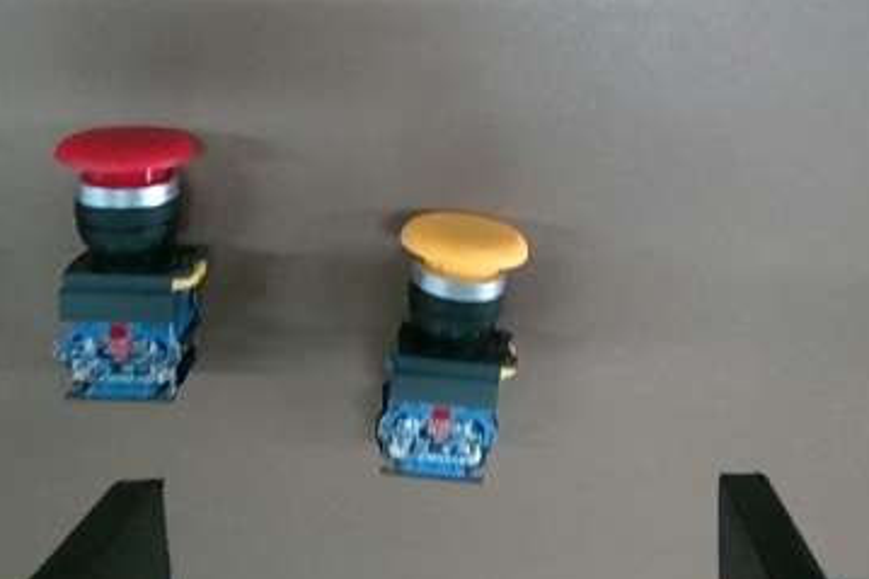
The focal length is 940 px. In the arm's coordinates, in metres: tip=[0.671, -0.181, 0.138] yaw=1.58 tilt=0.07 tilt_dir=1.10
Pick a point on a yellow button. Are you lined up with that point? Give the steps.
Yellow button: pixel (453, 347)
Spot straight below the gripper: (440, 292)
Gap right in the image ≈ 0.004 m
Gap up in the image ≈ -0.019 m
Image right, in the arm's axes = (cos(yaw), sin(yaw)) = (cos(1.58), sin(1.58)) = (-0.009, 1.000)
Image up, in the arm's axes = (-sin(yaw), cos(yaw)) = (-1.000, -0.009)
Move = gap right * image right + gap up * image up = 0.004 * (-0.009, 1.000) + (-0.019) * (-1.000, -0.009) = (0.019, 0.004) m
New position = tip + move = (0.671, -0.181) + (0.019, 0.004) = (0.690, -0.177) m
Length of the move = sqrt(0.019^2 + 0.004^2) = 0.019 m
Lined up (within 0.02 m)? 0.019 < 0.02, so yes
